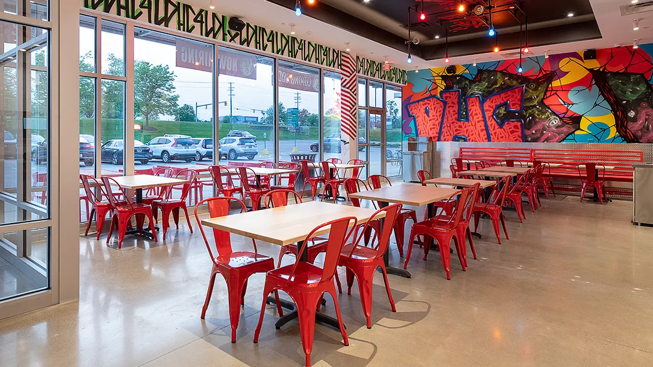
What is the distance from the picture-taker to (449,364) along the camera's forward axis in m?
2.67

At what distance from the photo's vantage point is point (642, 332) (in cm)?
313

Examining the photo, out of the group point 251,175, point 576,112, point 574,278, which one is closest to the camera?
point 574,278

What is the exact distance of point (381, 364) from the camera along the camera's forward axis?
267 centimetres

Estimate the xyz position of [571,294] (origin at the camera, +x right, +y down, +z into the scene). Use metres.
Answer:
(2.25, 1.01, 3.93)

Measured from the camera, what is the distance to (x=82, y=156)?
6.76 m

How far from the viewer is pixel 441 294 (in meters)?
3.92

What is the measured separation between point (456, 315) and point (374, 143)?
1046 cm

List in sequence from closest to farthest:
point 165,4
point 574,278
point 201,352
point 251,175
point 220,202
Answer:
point 201,352 → point 220,202 → point 574,278 → point 165,4 → point 251,175

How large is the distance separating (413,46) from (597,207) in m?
6.23

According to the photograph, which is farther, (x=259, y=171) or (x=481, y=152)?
(x=481, y=152)

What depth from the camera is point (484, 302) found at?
3709 millimetres

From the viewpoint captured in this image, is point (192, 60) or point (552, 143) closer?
point (192, 60)

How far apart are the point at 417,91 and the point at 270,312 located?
12.2 metres

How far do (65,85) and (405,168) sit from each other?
11.5 meters

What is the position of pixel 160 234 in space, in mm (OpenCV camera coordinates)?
(-2420, 740, 6318)

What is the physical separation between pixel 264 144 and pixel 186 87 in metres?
2.33

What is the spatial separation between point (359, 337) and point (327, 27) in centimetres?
746

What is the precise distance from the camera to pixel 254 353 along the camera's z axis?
2.83 meters

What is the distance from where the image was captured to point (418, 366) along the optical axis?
105 inches

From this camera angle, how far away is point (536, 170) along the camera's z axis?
9.39 metres

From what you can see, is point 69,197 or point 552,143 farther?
point 552,143

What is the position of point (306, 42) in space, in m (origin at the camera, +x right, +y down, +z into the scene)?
(-0.48, -3.43, 10.39)
